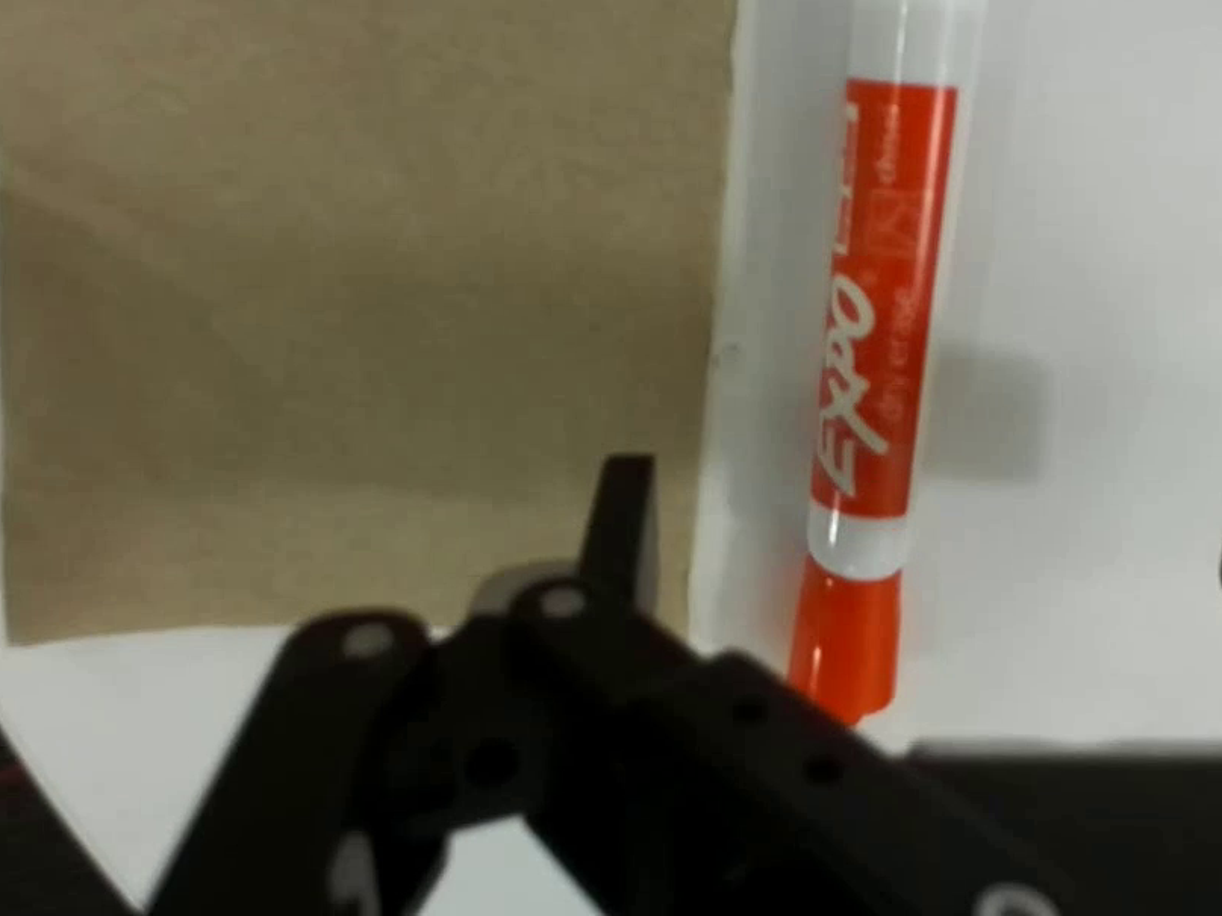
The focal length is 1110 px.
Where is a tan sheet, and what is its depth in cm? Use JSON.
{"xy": [355, 35], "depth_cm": 15.8}
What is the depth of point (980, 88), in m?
0.166
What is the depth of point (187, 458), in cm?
17.4
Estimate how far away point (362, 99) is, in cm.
16.1
